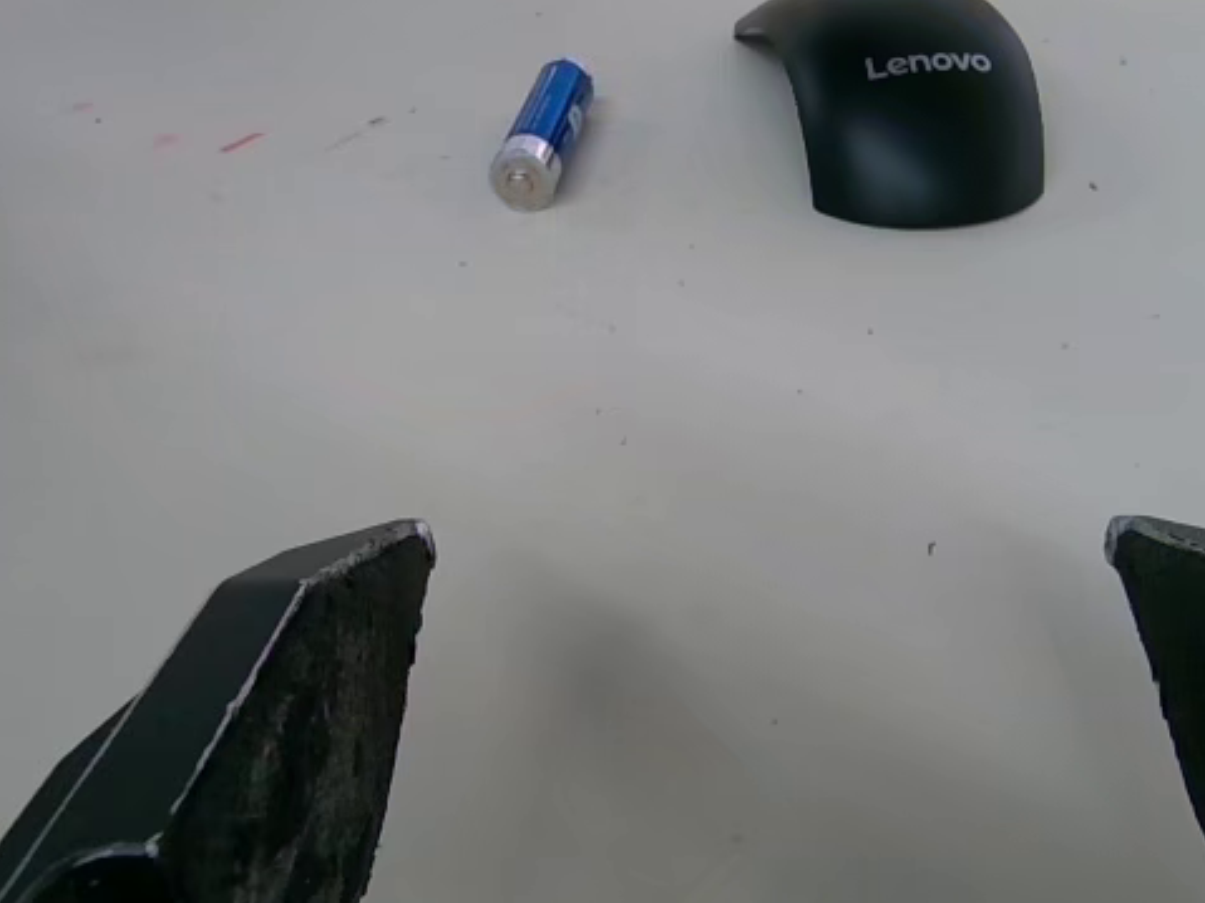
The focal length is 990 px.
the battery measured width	1.3 cm
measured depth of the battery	20.4 cm
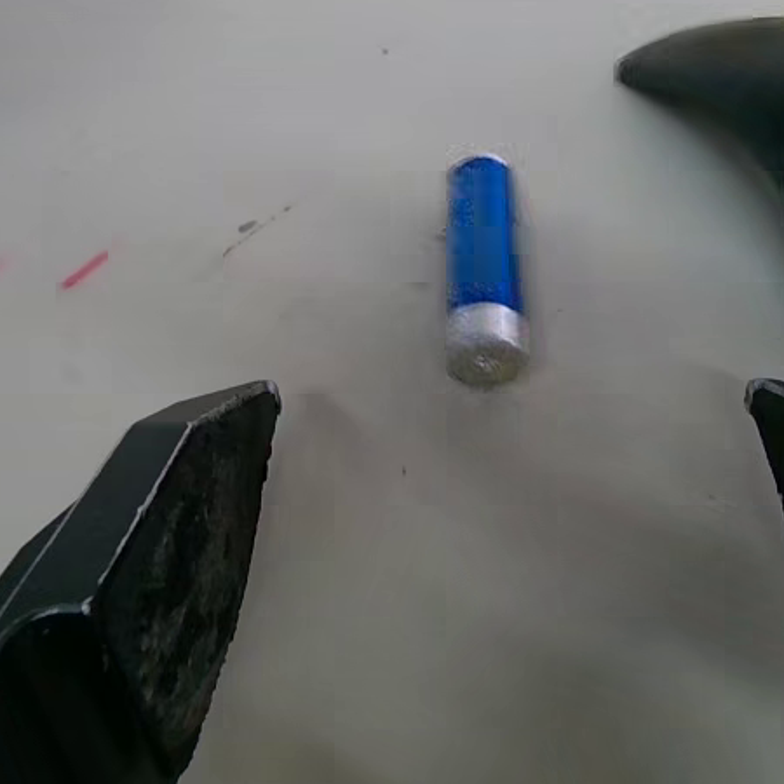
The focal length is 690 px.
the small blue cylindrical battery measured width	1.2 cm
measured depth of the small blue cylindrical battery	11.3 cm
